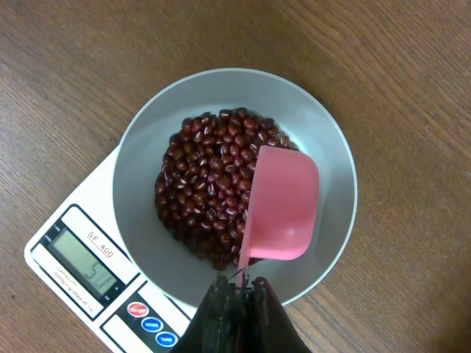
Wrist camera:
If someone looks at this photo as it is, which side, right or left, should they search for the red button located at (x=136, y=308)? left
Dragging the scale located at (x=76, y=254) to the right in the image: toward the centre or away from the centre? toward the centre
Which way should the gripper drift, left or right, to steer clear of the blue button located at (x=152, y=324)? right
